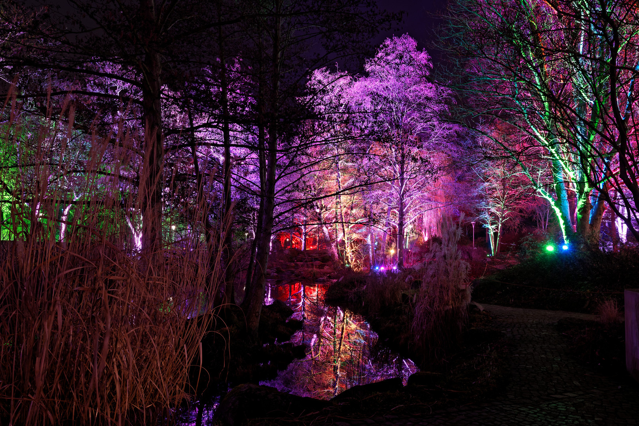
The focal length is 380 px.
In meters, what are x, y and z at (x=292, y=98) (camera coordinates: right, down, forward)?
(-0.39, -1.65, 5.45)

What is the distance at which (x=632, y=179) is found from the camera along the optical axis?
8.67 ft

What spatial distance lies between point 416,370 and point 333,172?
13.8m

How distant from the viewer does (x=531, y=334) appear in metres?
4.91

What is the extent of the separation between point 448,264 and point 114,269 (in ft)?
13.5

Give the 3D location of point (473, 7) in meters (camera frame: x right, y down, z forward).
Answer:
(3.82, -5.10, 9.45)

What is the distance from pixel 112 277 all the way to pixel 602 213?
11.6 m

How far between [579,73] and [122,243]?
292 inches

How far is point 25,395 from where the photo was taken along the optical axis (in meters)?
1.79

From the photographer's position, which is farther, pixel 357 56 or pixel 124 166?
pixel 357 56

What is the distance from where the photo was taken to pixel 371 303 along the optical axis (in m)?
8.71

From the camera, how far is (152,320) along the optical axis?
7.33 ft

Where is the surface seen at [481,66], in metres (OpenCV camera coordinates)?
(4.17, -3.77, 9.83)

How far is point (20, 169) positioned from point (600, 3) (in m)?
3.49

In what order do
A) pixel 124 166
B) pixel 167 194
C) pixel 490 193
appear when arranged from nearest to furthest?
pixel 124 166, pixel 167 194, pixel 490 193

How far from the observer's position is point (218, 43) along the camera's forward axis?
6.82 metres

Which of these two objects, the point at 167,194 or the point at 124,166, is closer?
the point at 124,166

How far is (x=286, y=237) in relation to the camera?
23.8 meters

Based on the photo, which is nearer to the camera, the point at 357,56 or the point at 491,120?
the point at 357,56

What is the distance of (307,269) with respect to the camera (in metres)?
16.3

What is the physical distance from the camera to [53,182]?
202 cm

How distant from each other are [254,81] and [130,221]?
12.7 feet

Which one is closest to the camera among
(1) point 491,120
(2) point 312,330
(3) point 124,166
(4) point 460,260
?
(3) point 124,166
